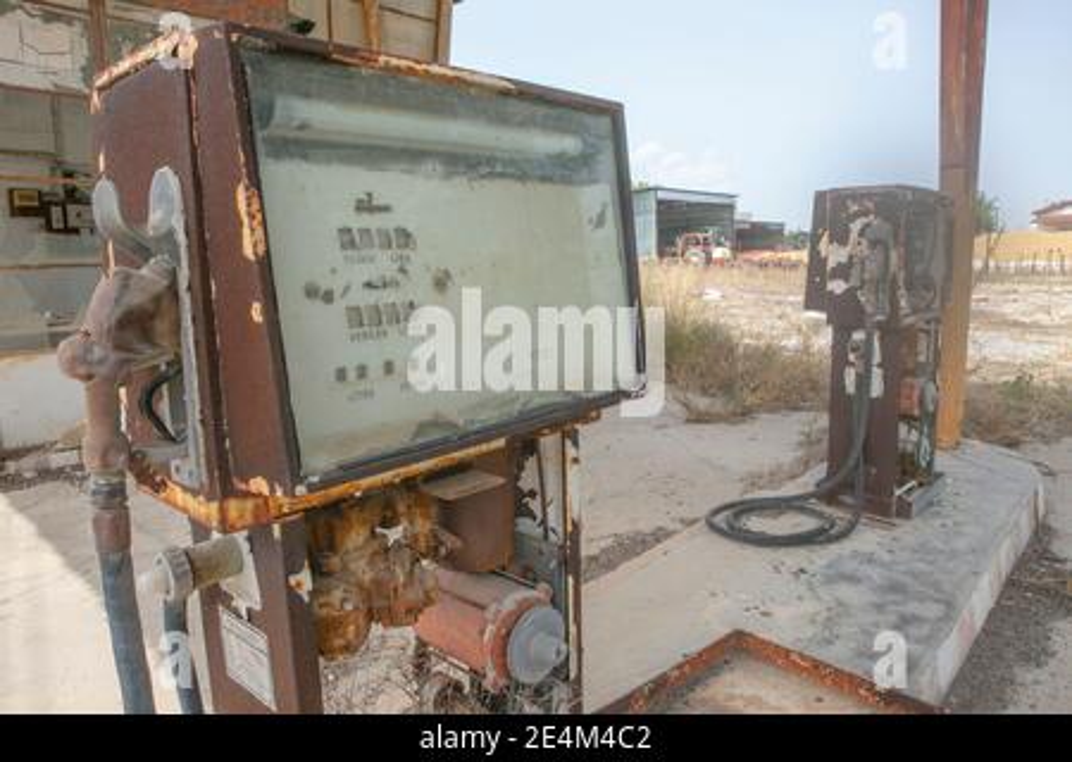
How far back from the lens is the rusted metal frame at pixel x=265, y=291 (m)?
1.16 meters

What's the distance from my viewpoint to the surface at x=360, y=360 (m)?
1.30 meters

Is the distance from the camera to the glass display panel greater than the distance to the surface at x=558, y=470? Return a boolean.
False

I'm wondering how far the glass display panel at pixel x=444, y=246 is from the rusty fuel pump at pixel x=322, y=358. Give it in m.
0.23 meters

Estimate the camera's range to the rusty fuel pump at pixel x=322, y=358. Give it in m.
1.26 meters

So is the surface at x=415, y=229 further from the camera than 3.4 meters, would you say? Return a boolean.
False

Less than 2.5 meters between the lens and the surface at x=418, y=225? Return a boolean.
True

